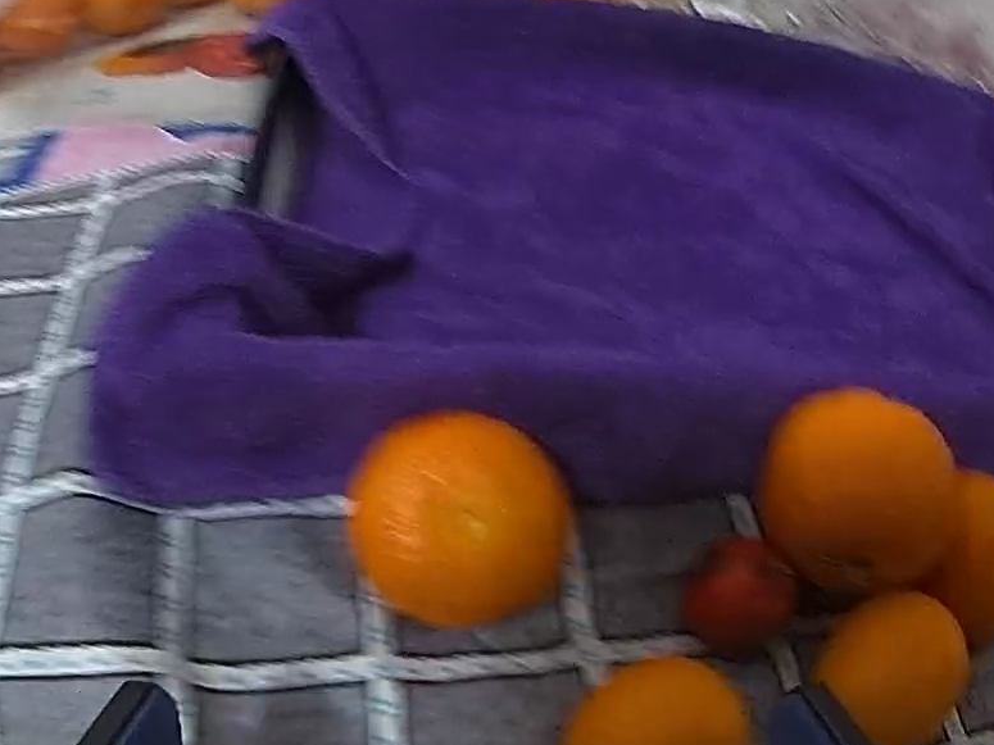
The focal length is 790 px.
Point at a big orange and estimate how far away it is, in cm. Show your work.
Position in the image: (461, 516)
Opposite edges: (348, 520), (572, 520)
Size in the image = 572 − 348 = 224 px
Real size ≈ 4.1 cm
Depth = focal length × real size ÷ size in the image = 790 × 4.1 ÷ 224 = 14.5 cm
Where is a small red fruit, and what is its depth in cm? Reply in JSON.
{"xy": [739, 593], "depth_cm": 14.9}
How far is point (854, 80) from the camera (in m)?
0.288
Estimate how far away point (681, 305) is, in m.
0.212
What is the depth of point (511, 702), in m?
0.146
